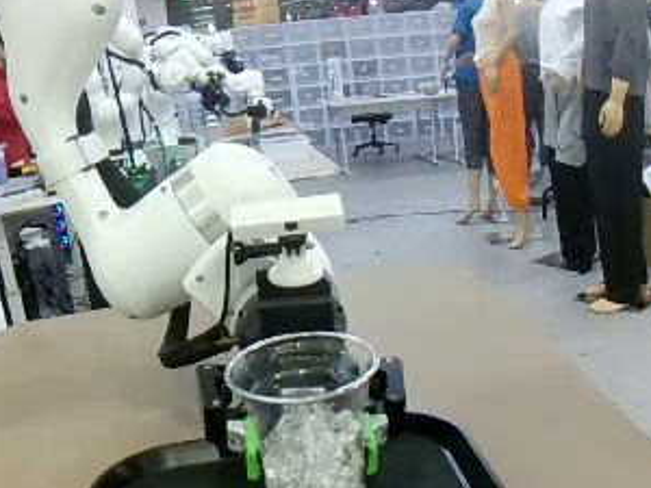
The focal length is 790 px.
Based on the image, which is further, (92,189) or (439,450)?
(92,189)

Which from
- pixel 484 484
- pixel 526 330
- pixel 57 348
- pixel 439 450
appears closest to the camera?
pixel 484 484

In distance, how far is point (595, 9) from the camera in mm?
2925

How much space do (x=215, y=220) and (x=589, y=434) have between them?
1.043 ft

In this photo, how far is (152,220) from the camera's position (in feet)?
2.024

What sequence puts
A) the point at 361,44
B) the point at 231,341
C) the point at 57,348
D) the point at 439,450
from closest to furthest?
the point at 439,450 < the point at 231,341 < the point at 57,348 < the point at 361,44

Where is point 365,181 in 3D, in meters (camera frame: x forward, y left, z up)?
(5.828, -0.299, 0.469)

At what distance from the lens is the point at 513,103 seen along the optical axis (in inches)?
162.15

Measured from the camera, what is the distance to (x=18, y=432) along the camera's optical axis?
2.073ft

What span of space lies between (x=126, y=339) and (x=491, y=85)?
361.1 centimetres

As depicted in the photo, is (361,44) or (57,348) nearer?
(57,348)

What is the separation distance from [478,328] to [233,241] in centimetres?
27.8

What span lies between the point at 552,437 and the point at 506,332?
19.7cm

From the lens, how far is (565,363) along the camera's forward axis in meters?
0.622

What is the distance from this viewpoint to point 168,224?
0.615 meters

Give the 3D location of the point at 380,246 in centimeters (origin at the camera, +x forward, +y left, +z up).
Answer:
(454.8, -31.9, -0.7)

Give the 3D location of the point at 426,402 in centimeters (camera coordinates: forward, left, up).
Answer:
(58.8, -7.8, -11.8)

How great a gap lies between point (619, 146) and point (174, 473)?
2.949 m

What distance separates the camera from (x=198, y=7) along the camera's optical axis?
5652 millimetres

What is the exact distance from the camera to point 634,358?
2.764 m

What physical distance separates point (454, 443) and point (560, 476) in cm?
7.6

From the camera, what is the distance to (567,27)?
3.485m

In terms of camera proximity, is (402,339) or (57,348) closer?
(402,339)
